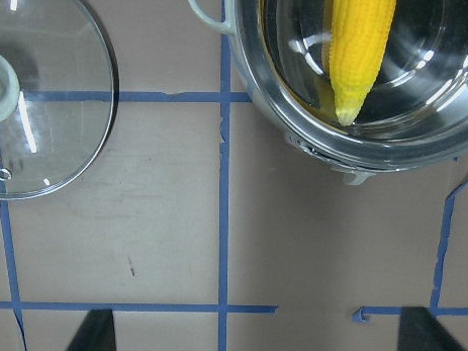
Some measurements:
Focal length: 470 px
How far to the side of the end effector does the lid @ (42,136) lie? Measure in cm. For the lid @ (42,136): 20.4 cm left.
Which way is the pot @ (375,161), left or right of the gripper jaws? Easy: right.
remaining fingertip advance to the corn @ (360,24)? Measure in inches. Estimated 8.8 in.
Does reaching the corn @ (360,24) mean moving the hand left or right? Right, judging by the image.
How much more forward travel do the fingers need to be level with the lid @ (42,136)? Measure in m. About 0.340 m.
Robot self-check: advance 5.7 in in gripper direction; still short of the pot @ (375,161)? yes
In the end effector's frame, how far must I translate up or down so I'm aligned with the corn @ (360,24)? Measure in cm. Move 12.9 cm up.
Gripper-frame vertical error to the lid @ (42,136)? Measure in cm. Shift 4.0 cm up.
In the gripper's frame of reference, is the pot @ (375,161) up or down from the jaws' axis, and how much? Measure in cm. It's 3.0 cm up.
